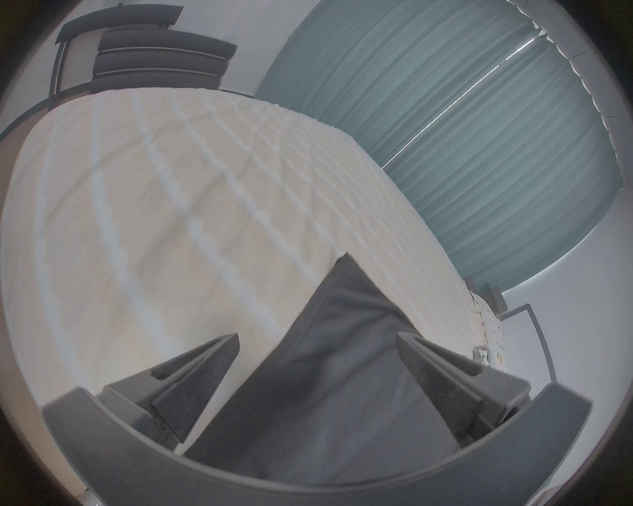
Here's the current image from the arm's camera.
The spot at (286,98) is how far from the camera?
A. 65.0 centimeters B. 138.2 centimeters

B.

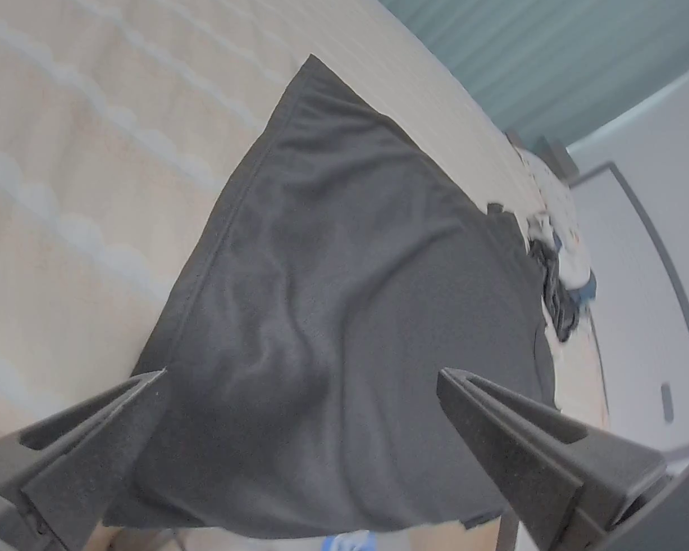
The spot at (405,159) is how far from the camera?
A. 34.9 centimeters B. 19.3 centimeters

A.

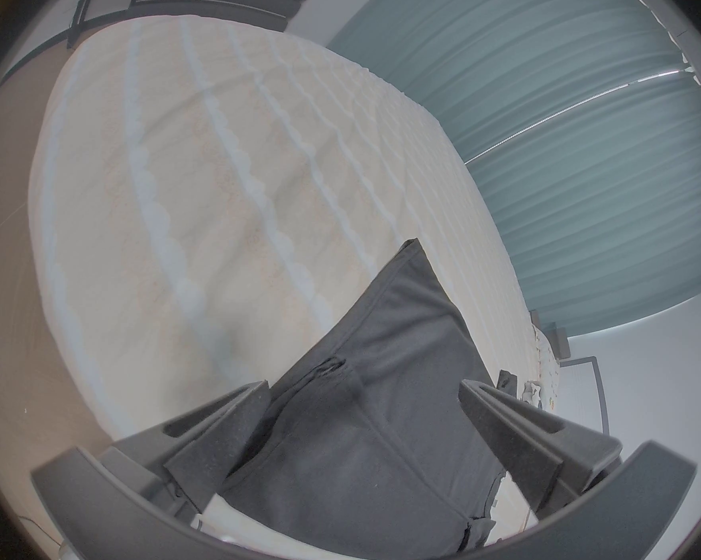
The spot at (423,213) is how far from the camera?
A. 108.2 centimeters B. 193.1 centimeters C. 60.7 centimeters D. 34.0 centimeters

D.

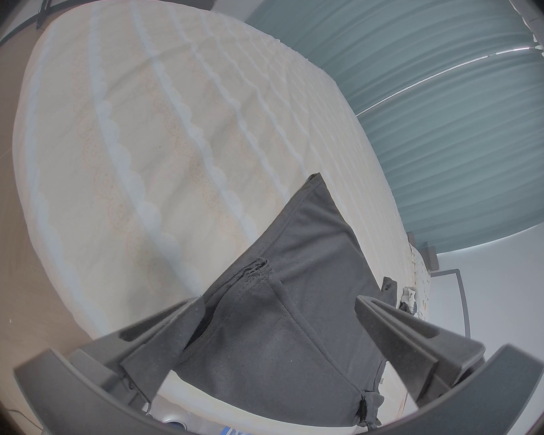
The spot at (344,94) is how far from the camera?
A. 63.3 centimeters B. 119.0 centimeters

B.

